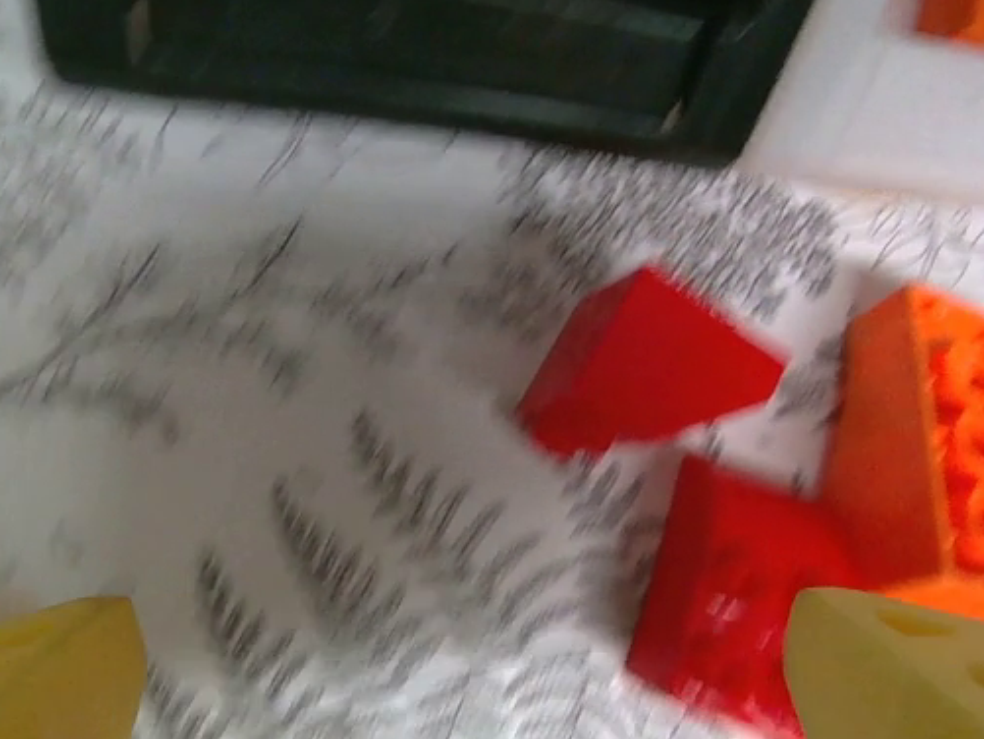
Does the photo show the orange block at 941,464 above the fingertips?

yes

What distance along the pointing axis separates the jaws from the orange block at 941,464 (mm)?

~48mm

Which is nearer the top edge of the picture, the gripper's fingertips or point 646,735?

the gripper's fingertips

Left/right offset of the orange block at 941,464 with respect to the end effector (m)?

0.089m right

